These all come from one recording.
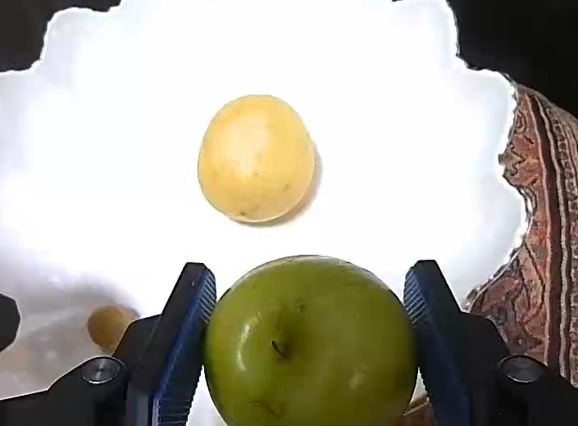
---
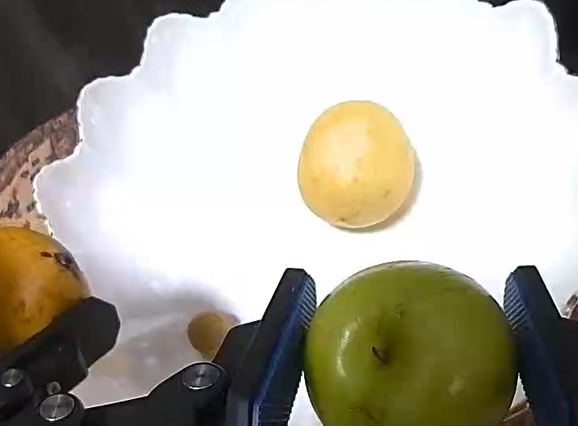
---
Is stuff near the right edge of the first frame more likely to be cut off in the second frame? yes
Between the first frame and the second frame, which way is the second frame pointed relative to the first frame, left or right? left
